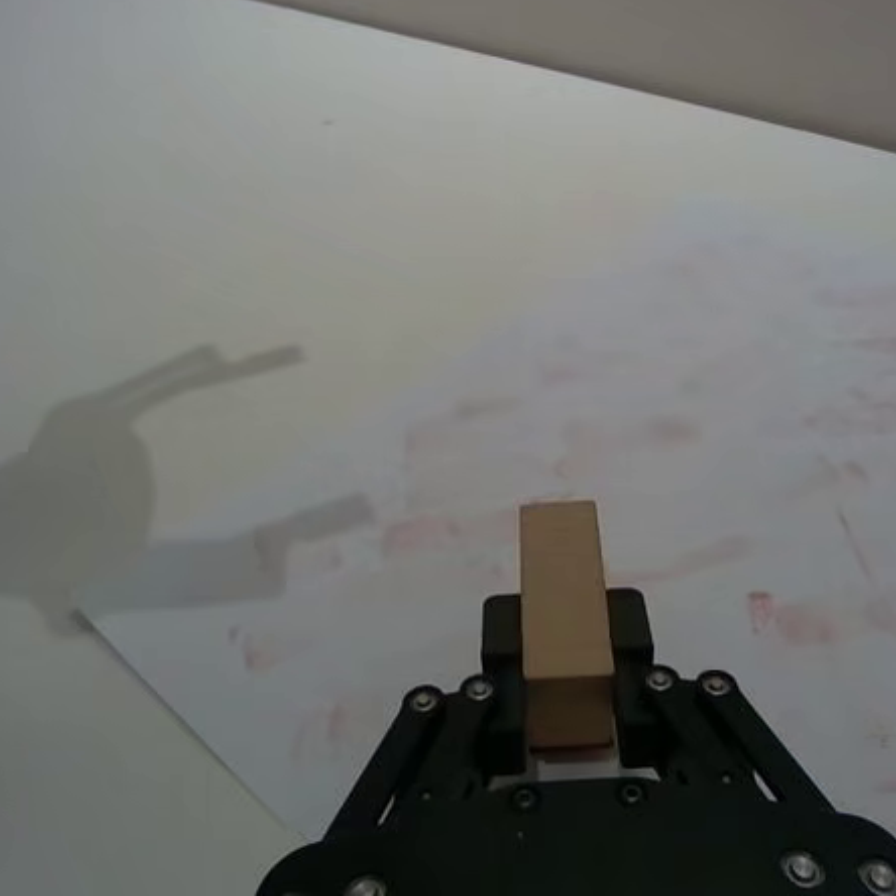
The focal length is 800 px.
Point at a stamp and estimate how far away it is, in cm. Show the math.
Position in the image: (562, 604)
Endpoints: (562, 501), (571, 757)
Apparent size = sqrt((571 - 562)**2 + (757 - 501)**2) = 256 px
Actual size ~ 5.5 cm
Distance = focal length * actual size / apparent size = 800 * 5.5 / 256 = 17.2 cm
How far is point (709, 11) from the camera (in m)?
0.424
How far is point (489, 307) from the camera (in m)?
0.308
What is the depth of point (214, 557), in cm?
22.0
